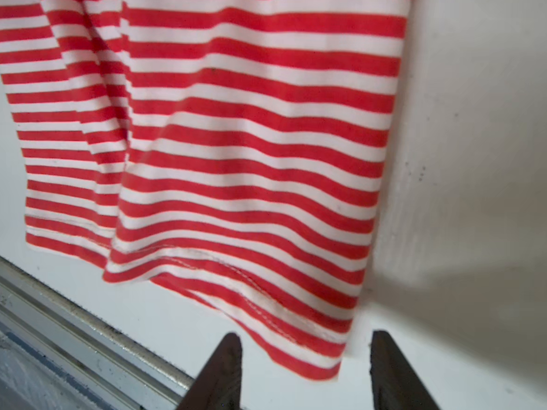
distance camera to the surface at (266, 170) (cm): 11
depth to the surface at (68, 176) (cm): 17
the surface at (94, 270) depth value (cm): 20
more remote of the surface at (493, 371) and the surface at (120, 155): surface at (120, 155)
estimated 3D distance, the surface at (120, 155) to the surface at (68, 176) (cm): 5
